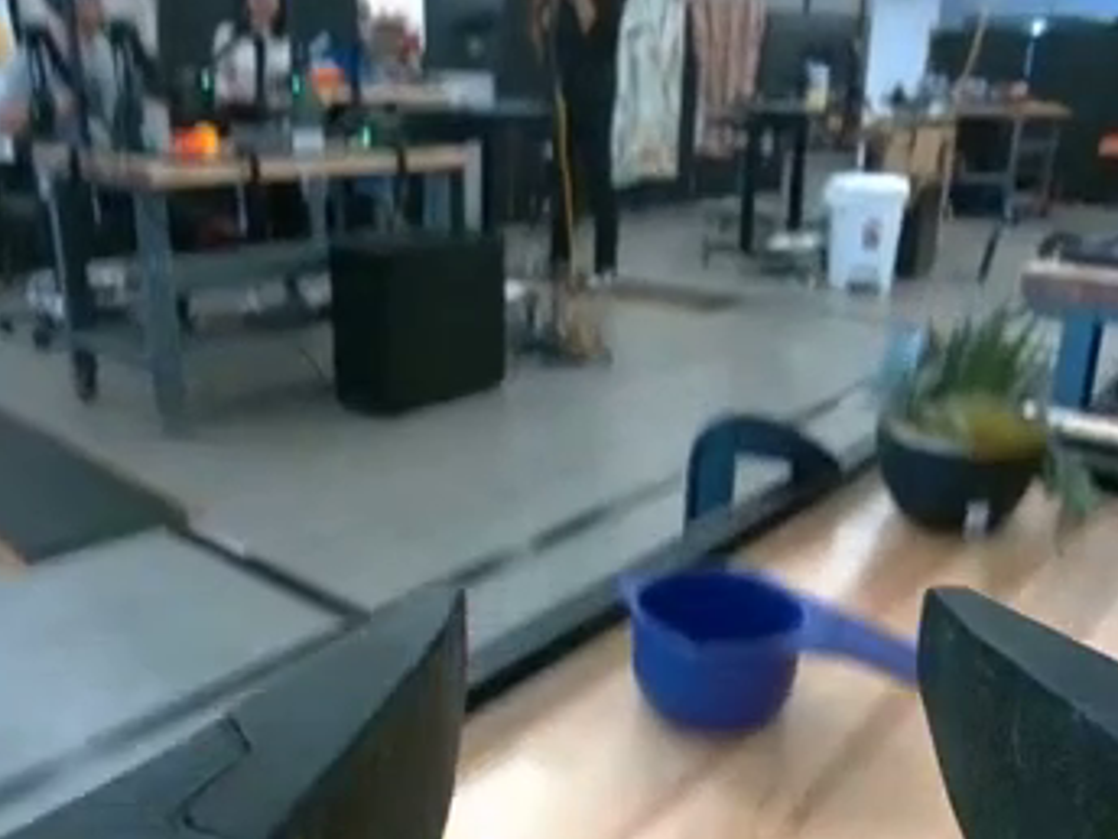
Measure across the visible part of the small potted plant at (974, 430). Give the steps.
Physical size ≈ 12.8 cm
Edge pixels: (949, 330), (999, 525)
Size in the image = √((999 − 949)² + (525 − 330)²) = 201 px
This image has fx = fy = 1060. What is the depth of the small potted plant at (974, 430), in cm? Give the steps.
Distance from the camera = focal length × physical size ÷ size in the image = 1060 × 12.8 ÷ 201 = 67.5 cm
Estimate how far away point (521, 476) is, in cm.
328.1
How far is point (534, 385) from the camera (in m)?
4.216
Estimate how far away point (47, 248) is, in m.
4.953
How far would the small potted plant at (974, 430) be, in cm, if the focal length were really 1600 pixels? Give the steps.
Distance from the camera = focal length × physical size ÷ size in the image = 1600 × 12.8 ÷ 201 = 101.9 cm
